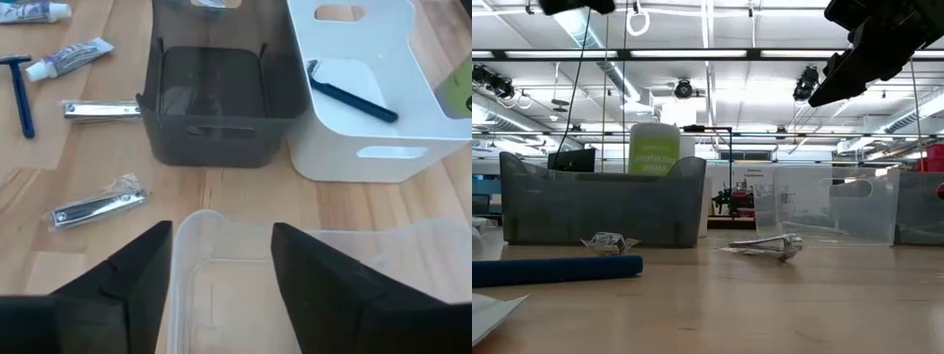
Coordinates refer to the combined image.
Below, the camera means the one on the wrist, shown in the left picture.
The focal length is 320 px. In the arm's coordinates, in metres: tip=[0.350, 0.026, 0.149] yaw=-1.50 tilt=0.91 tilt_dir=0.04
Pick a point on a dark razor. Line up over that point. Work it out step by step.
Dark razor: pixel (354, 98)
Spot straight below the gripper: (204, 312)
Error right in the image ≈ 0.167 m
Error up in the image ≈ 0.222 m
Image right, in the arm's axes = (cos(yaw), sin(yaw)) = (cos(-1.50), sin(-1.50)) = (0.071, -0.997)
Image up, in the arm's axes = (-sin(yaw), cos(yaw)) = (0.997, 0.071)
Move = error right * image right + error up * image up = 0.167 * (0.071, -0.997) + 0.222 * (0.997, 0.071) = (0.233, -0.151) m
Target = tip + move = (0.350, 0.026) + (0.233, -0.151) = (0.583, -0.125) m
Distance to move = sqrt(0.233^2 + (-0.151)^2) = 0.278 m
Lined up before moving (within 0.02 m)? 0.278 >= 0.02, so no
